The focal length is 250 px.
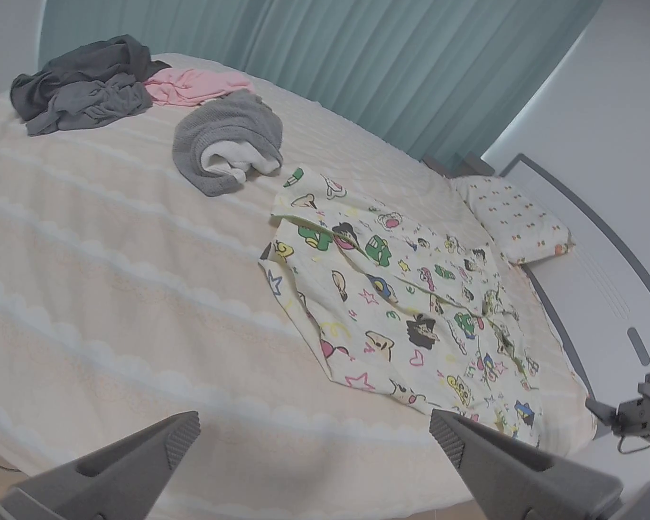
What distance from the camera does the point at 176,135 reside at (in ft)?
0.954

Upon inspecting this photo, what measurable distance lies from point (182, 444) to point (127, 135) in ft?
1.427

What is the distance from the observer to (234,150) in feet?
0.964

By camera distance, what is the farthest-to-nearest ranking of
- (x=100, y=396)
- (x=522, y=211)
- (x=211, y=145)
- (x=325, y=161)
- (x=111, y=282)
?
(x=522, y=211)
(x=325, y=161)
(x=211, y=145)
(x=111, y=282)
(x=100, y=396)

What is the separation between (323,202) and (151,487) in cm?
36.2

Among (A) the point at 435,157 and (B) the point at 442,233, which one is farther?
(A) the point at 435,157

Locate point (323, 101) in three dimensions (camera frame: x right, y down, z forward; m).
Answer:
(0.000, -0.988, 1.408)

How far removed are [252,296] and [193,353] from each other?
0.077 m

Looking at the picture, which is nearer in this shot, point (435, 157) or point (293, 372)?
point (293, 372)

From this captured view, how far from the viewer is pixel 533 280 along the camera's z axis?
3.226 feet

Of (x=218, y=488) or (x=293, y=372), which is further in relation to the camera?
(x=293, y=372)

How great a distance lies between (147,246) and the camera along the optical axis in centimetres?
19.4

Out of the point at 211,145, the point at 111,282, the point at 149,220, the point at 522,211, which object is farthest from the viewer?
the point at 522,211

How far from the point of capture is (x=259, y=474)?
0.396 feet

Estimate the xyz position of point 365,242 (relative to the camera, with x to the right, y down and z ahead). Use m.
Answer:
(0.057, -0.025, 0.349)

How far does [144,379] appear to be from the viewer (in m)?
0.124

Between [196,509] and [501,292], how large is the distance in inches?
25.78

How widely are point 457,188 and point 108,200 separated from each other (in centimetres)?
148.5

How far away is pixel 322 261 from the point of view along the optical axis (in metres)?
0.291

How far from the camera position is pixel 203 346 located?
161mm

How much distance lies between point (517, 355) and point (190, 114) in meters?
0.670

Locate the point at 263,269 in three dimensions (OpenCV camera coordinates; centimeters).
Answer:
(-6.3, 0.9, 24.7)

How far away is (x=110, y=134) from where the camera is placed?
282 millimetres
